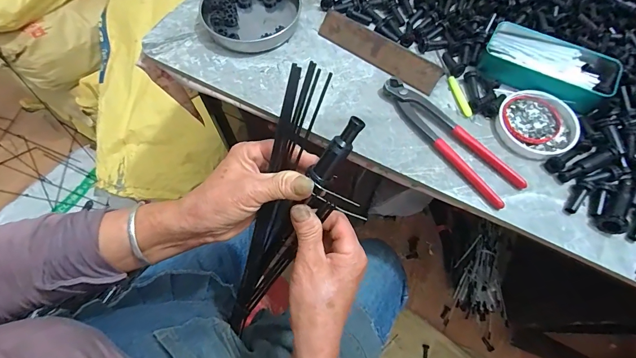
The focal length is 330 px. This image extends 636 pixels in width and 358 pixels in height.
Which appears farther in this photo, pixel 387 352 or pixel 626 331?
pixel 387 352

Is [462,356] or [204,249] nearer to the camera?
[204,249]

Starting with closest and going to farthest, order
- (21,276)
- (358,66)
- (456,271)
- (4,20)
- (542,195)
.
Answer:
(21,276)
(542,195)
(358,66)
(4,20)
(456,271)

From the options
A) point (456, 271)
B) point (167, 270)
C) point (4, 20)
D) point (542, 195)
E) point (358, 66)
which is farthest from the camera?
point (456, 271)

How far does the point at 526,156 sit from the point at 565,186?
0.172 feet

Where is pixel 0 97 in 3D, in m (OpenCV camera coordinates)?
(-1.466, -0.376, 1.523)

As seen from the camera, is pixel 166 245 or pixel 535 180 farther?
pixel 535 180

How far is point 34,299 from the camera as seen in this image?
0.301 meters

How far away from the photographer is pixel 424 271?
1118 millimetres

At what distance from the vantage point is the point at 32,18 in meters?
0.891

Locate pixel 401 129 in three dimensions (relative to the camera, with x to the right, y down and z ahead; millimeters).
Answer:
(105, -62, 412)

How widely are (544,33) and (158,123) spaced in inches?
35.46

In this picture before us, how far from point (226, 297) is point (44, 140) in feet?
4.473

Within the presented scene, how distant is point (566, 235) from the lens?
353 millimetres

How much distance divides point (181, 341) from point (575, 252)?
436 millimetres

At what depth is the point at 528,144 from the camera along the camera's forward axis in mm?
397

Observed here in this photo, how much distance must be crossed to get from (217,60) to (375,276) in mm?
403

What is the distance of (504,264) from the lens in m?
1.086

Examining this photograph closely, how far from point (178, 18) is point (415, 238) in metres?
0.957

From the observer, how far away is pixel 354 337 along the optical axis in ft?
1.499

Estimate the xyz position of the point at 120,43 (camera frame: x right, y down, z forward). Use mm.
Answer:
(-581, -397, 971)

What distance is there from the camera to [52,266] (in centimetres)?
29.2

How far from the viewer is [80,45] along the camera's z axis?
0.967 metres
